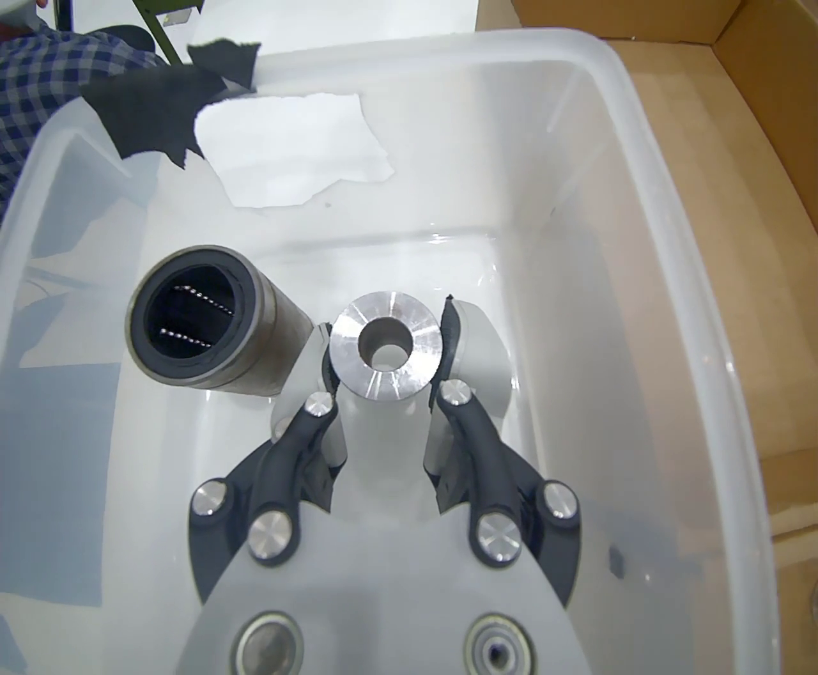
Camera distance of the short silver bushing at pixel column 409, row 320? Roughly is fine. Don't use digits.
eleven centimetres
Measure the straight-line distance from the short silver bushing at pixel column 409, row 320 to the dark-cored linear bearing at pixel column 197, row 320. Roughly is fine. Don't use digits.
nine centimetres
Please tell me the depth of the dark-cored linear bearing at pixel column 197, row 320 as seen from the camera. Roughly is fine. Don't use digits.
thirteen centimetres
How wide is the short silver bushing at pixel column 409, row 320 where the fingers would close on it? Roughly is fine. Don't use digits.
four centimetres
